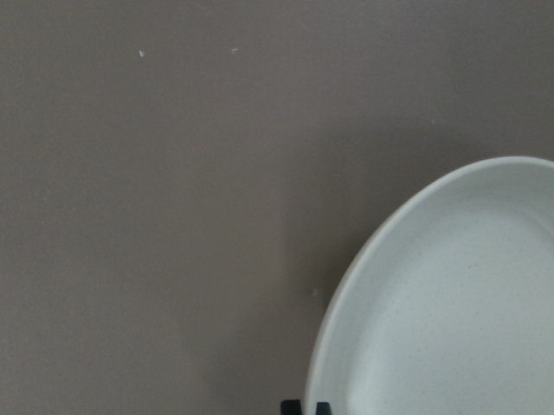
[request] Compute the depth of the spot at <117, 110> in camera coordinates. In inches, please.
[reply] 6.6 inches
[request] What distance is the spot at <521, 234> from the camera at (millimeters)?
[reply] 194 millimeters
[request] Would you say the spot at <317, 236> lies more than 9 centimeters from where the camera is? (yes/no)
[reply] yes
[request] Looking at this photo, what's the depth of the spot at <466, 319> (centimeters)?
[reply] 18.9 centimeters
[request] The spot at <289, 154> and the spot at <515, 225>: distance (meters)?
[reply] 0.113 meters
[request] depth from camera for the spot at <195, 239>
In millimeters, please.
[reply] 179 millimeters
